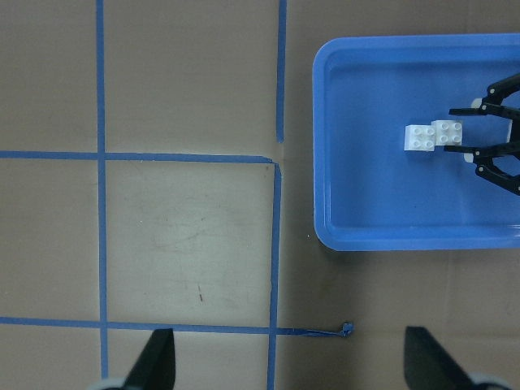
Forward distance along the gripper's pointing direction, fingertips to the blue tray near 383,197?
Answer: 0.347 metres
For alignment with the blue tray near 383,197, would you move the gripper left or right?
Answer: right
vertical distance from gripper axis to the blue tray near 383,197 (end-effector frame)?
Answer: up: 0.020 metres
